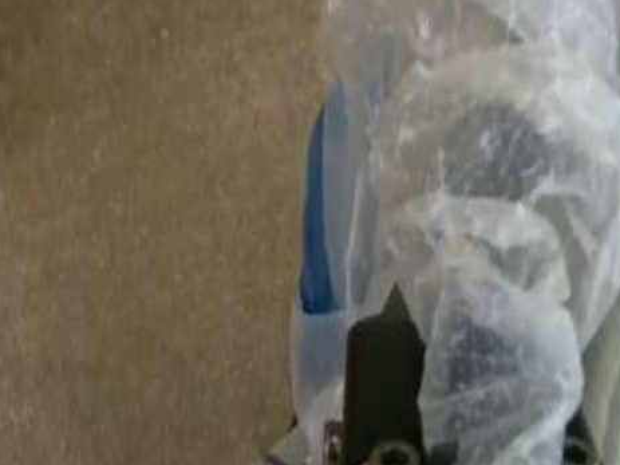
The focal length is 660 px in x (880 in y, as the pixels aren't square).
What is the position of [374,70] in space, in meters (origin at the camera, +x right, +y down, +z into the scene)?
(0.013, -0.023, 0.127)

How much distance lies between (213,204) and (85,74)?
10.9 centimetres

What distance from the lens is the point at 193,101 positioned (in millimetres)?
489

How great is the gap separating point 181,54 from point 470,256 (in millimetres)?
429

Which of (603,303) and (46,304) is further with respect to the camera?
(46,304)

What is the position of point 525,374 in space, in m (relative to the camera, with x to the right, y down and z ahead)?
(0.032, 0.016, 0.093)

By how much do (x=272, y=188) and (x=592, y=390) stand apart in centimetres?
38.1

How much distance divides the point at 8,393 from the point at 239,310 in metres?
0.143

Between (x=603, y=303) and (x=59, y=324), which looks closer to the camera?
(x=603, y=303)

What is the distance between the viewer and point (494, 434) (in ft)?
0.306

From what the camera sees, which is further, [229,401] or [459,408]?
[229,401]

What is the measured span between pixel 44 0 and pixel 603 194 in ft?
1.518

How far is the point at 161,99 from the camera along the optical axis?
48.3 cm

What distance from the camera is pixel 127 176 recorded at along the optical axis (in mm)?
459

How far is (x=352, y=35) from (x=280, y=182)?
356 mm

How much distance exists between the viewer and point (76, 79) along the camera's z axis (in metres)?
0.471

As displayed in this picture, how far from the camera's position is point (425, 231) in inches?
4.01

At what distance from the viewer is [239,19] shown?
0.519 meters

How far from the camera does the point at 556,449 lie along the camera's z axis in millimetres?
92

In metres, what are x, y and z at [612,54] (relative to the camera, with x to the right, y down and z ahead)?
(0.048, -0.021, 0.101)

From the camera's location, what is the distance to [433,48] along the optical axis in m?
0.112
